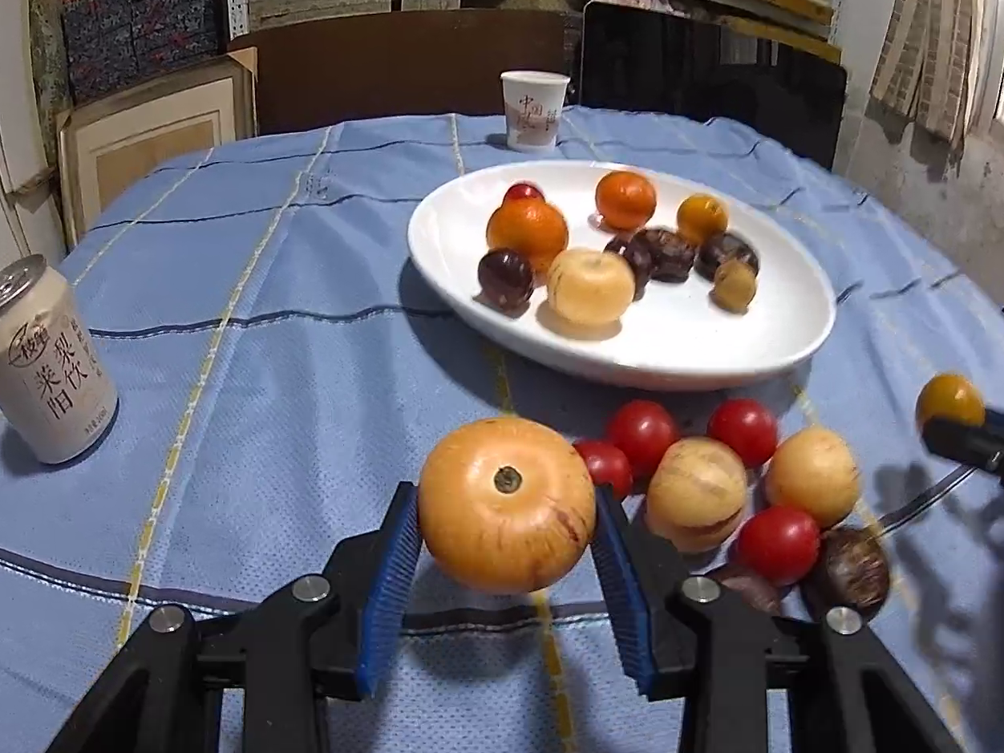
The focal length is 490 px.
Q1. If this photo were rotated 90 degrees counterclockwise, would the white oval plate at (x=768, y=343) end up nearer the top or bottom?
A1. Top

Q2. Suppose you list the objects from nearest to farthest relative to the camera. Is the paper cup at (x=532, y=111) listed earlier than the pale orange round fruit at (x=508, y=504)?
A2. No

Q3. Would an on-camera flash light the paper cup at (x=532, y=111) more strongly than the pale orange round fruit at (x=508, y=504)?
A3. No

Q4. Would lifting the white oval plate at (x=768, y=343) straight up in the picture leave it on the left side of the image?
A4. No

